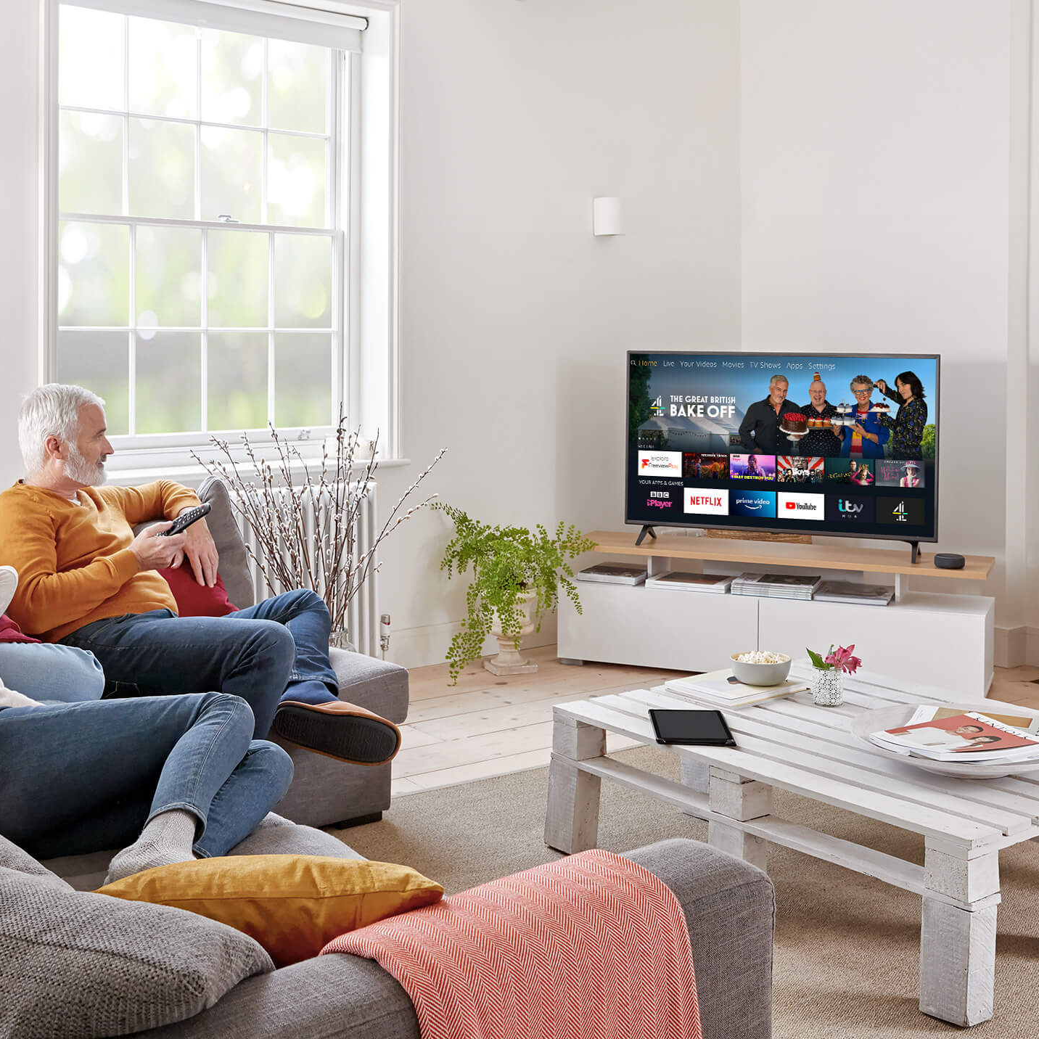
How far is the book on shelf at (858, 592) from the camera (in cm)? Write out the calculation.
Endpoints: (814, 591), (894, 598)
Physical span ≈ 28.5 cm
Span in pixels = √((894 − 814)² + (598 − 591)²) = 80 px
Focal length ≈ 1330 px
Distance = focal length × physical span / span in pixels = 1330 × 28.5 / 80 = 473.8 cm
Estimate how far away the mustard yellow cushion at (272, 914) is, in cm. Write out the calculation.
Endpoints: (100, 892), (442, 892)
Physical span ≈ 34.5 cm
Span in pixels = 442 − 100 = 342 px
Distance = focal length × physical span / span in pixels = 1330 × 34.5 / 342 = 134.2 cm
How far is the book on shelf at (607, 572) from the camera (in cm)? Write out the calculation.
Endpoints: (577, 572), (647, 578)
Physical span ≈ 26.9 cm
Span in pixels = √((647 − 577)² + (578 − 572)²) = 70 px
Distance = focal length × physical span / span in pixels = 1330 × 26.9 / 70 = 511.1 cm
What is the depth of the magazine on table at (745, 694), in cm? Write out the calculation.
Endpoints: (665, 683), (808, 687)
Physical span ≈ 33.8 cm
Span in pixels = √((808 − 665)² + (687 − 683)²) = 143 px
Distance = focal length × physical span / span in pixels = 1330 × 33.8 / 143 = 314.4 cm
